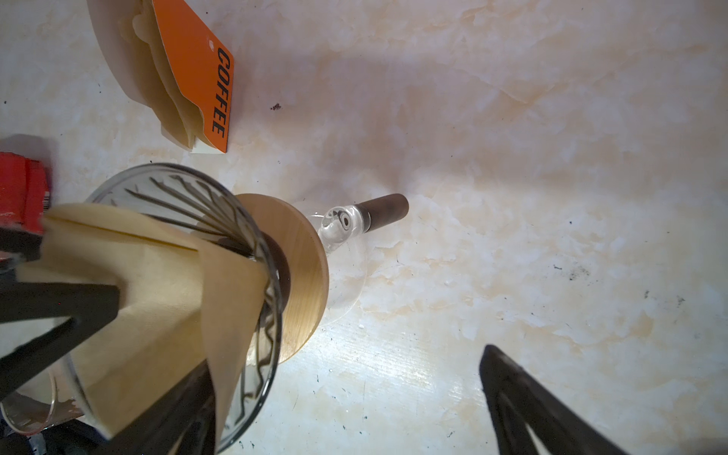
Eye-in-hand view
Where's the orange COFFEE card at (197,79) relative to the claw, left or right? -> left
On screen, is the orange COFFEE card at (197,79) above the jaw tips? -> yes
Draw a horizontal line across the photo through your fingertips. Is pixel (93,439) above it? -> no
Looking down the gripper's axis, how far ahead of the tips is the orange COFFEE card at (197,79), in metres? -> 0.213 metres
